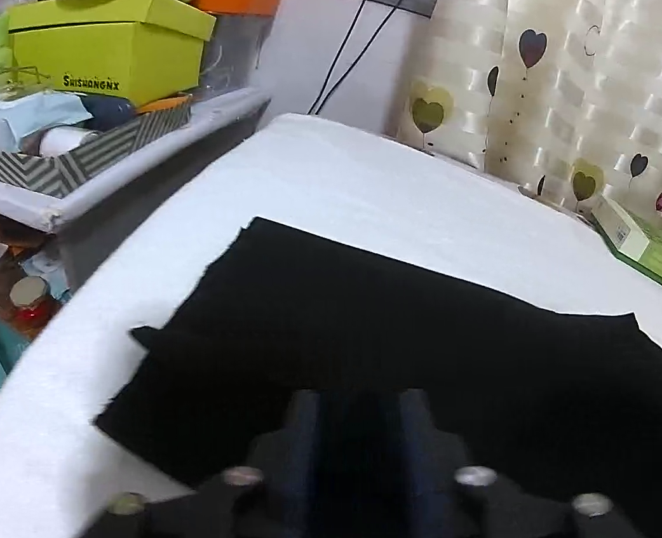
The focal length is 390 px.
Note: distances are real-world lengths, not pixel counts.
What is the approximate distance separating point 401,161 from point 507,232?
0.147 meters

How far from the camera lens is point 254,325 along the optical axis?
18.4cm

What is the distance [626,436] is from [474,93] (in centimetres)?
44.3

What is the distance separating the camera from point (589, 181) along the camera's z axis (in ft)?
1.791

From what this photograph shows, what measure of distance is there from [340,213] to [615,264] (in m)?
0.366

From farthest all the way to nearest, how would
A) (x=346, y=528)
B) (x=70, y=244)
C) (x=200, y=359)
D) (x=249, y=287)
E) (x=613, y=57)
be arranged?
1. (x=613, y=57)
2. (x=70, y=244)
3. (x=249, y=287)
4. (x=200, y=359)
5. (x=346, y=528)

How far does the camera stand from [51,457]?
11.1 centimetres

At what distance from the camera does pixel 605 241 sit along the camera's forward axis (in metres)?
0.448

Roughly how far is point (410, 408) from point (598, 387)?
178 mm

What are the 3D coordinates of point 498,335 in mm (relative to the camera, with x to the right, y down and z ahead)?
(99, 39, 214)

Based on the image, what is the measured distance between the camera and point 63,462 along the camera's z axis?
11.1 cm

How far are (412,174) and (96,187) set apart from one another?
1.027 ft

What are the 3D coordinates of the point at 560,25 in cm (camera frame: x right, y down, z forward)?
(30.0, -34.1, 38.6)

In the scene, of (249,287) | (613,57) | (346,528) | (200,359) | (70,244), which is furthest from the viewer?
(613,57)

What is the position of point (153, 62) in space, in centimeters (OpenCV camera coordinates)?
(-18.6, -21.6, 33.5)

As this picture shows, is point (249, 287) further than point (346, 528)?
Yes

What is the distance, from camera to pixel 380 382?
0.562 feet

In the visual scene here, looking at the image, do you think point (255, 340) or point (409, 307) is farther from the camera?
point (409, 307)

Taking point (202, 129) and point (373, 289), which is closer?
point (373, 289)

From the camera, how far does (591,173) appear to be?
537 millimetres

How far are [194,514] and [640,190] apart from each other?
29.38 inches

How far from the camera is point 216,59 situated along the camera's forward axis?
1.559 ft

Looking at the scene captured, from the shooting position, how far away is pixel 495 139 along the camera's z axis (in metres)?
0.555
